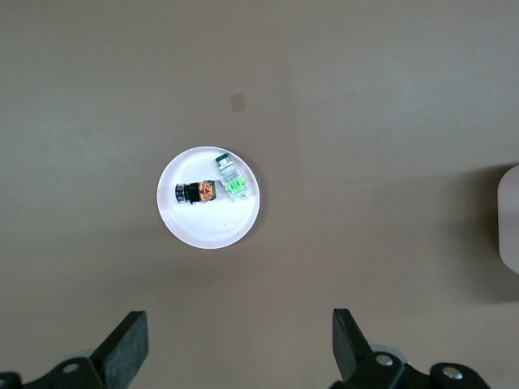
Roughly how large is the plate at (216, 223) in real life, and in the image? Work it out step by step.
True size ≈ 18.5 cm
Edges: (157, 197), (259, 197)
Size in pixels = 259 - 157 = 102 px
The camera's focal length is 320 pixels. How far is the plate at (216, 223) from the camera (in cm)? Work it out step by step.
Depth = focal length * true size / size in pixels = 320 * 18.5 / 102 = 58.0 cm
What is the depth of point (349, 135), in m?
0.552
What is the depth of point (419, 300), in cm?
58.6
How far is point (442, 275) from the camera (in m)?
0.578
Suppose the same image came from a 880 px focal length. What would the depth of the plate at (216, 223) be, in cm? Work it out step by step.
Depth = focal length * true size / size in pixels = 880 * 18.5 / 102 = 159.6 cm
